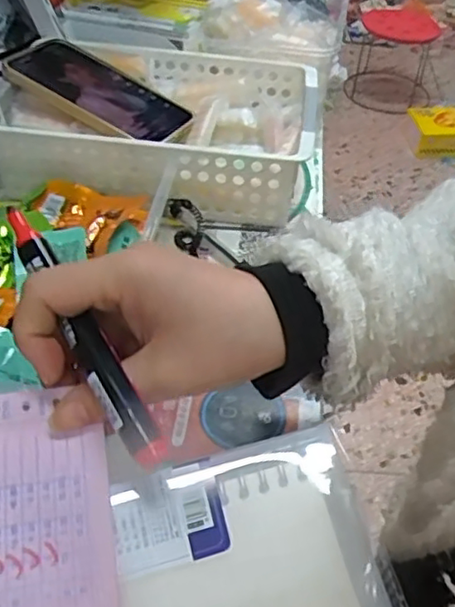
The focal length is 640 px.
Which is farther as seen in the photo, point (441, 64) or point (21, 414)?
point (441, 64)

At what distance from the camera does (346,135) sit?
88.78 inches

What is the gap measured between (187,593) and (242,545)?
0.029m

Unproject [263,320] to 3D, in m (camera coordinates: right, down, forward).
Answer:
(0.016, 0.007, 0.270)

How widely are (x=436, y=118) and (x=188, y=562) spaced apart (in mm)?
2258

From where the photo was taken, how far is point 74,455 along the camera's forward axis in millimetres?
285

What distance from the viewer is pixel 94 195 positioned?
1.639 ft

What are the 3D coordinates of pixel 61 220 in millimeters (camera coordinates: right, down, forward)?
(-122, -61, 482)

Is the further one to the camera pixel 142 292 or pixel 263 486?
pixel 263 486

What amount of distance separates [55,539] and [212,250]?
27.1 cm

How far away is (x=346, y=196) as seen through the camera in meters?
2.038

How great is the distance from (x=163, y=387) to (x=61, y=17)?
0.460m

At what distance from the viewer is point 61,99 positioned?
0.520 m

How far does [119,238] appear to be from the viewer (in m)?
0.461

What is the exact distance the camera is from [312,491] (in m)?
0.292

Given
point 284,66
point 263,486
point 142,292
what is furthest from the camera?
point 284,66

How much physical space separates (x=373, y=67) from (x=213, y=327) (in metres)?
2.521

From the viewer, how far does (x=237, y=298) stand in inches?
10.63

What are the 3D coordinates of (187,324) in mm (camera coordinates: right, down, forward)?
(-16, 8, 262)

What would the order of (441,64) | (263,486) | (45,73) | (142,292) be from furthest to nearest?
(441,64), (45,73), (263,486), (142,292)

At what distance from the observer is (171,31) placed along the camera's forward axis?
59.5 centimetres

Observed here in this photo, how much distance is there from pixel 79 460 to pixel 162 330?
7.2 centimetres

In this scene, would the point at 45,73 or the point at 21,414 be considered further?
the point at 45,73
